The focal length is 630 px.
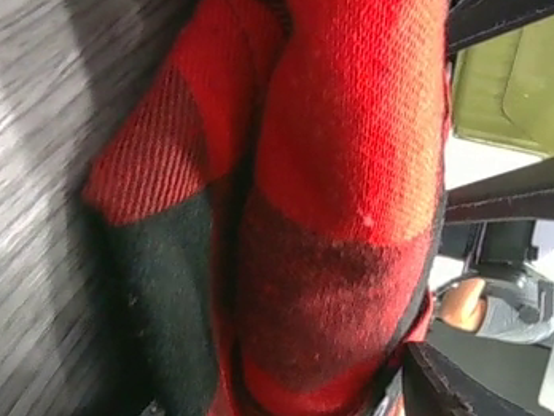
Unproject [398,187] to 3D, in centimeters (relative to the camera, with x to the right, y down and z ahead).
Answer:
(1.8, -0.3, 9.3)

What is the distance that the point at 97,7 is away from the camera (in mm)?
85

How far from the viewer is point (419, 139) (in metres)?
0.09

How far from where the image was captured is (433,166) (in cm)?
9.9

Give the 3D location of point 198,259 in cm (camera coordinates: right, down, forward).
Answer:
(-1.2, 0.8, 9.8)

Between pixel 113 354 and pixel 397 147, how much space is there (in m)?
0.06

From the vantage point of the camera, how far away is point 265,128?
0.10m

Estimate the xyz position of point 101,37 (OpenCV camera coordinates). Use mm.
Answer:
(-23, -22, 86)

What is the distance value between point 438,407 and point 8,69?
0.253ft

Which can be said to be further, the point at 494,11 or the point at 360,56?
the point at 494,11

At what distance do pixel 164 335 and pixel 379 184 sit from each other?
0.04 m

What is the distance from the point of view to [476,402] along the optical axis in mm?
96

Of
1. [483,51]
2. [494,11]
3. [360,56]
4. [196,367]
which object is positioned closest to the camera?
[360,56]

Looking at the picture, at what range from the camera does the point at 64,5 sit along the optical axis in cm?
7.8

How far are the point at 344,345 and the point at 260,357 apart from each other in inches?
0.69

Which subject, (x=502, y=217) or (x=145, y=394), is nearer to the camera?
(x=145, y=394)

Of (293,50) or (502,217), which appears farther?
(502,217)

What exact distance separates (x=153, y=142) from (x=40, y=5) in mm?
22

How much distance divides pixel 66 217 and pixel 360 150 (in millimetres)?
42

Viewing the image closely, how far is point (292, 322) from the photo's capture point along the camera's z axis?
10.9cm

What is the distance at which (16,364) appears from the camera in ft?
0.27

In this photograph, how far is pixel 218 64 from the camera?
9.6 centimetres

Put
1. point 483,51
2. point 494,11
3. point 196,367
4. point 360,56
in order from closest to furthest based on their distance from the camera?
point 360,56
point 196,367
point 494,11
point 483,51
